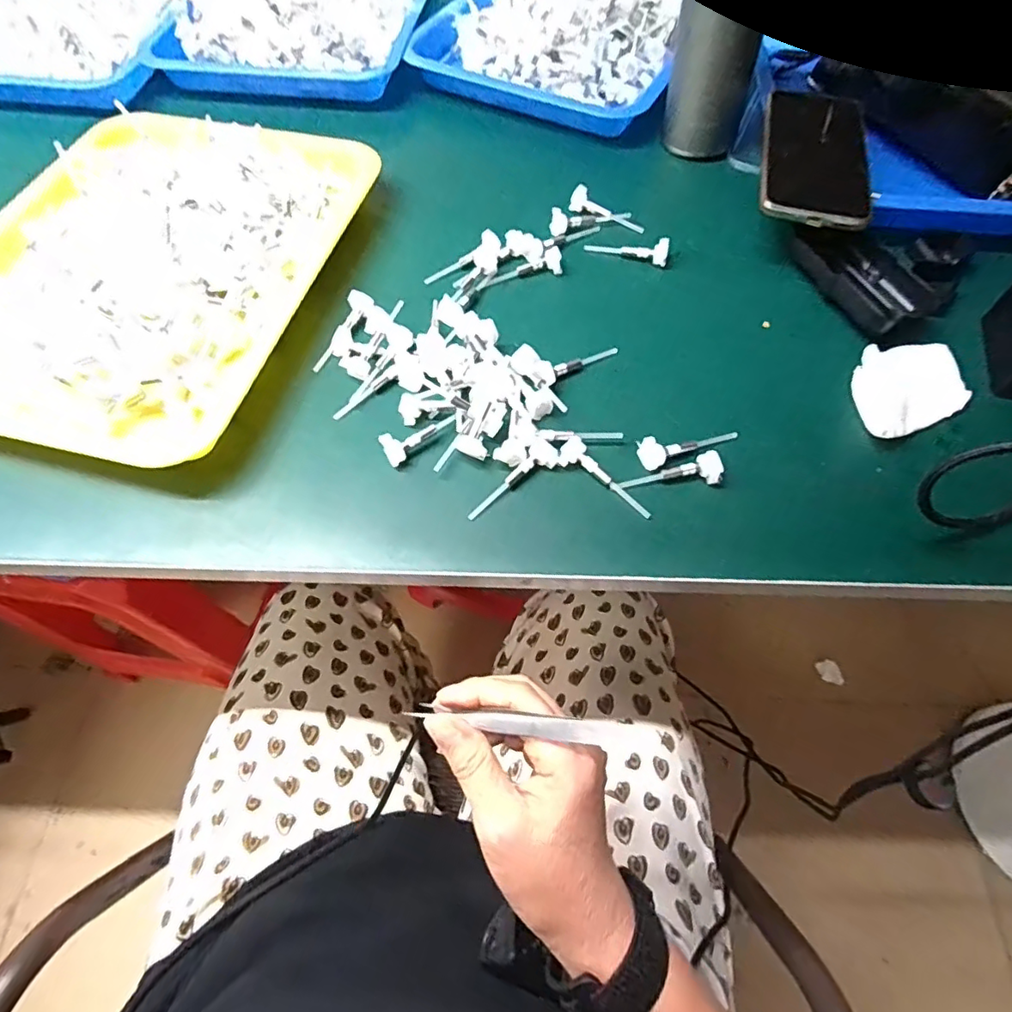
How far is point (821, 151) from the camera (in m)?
0.416
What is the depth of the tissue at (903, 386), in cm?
35.2
